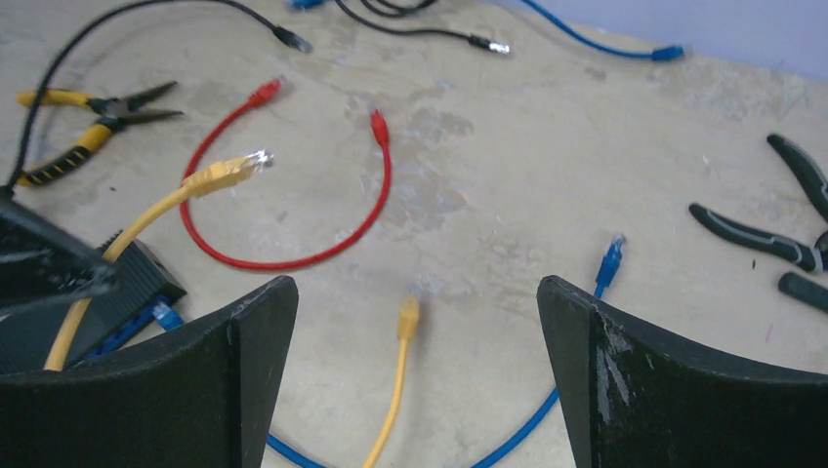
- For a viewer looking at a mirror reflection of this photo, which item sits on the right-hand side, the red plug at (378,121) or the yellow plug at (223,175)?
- the yellow plug
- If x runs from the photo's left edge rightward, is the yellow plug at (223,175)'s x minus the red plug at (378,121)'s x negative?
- yes
